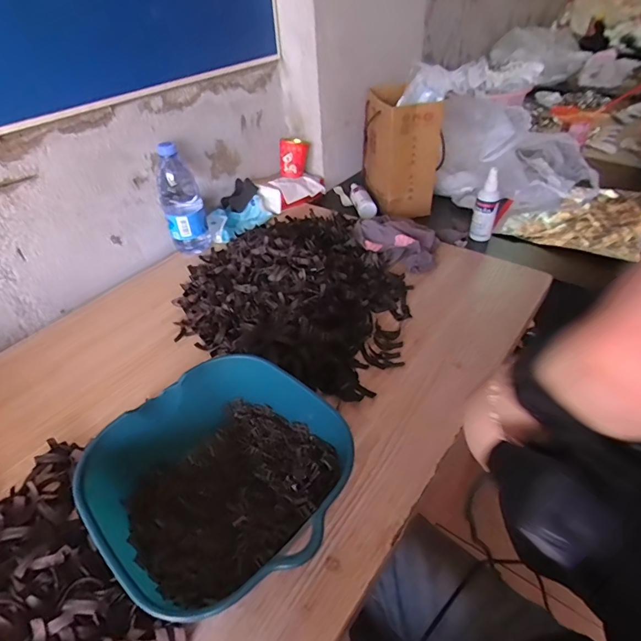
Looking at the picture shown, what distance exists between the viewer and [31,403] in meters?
0.551

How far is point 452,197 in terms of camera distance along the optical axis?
35.93 inches

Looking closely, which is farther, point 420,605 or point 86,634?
point 420,605

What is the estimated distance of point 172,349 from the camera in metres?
0.598

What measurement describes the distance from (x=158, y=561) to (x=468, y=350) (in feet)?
1.406

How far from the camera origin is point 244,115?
85.6 cm

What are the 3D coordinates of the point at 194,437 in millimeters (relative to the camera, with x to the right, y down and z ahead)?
(-136, 126, 455)

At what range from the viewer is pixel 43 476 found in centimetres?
45.6

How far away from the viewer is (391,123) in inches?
30.04

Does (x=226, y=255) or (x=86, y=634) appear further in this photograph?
(x=226, y=255)

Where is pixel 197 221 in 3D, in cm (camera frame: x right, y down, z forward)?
(-22.5, -18.1, 77.0)

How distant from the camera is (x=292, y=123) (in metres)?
0.949

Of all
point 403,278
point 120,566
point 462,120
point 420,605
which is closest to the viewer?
point 120,566

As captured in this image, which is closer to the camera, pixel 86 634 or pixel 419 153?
pixel 86 634

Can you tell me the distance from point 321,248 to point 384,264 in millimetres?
121

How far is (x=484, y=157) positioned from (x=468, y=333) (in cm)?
52.0

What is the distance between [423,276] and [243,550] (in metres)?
0.489

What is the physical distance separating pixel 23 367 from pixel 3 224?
203 mm

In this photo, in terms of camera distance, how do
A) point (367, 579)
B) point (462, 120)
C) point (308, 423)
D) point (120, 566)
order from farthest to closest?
point (462, 120) > point (308, 423) > point (367, 579) > point (120, 566)

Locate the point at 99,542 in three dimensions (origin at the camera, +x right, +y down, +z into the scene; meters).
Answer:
(-0.169, 0.170, 0.323)

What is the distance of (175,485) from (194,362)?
0.186 m

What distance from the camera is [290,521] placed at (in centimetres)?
35.2

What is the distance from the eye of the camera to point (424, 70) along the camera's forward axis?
0.793 meters
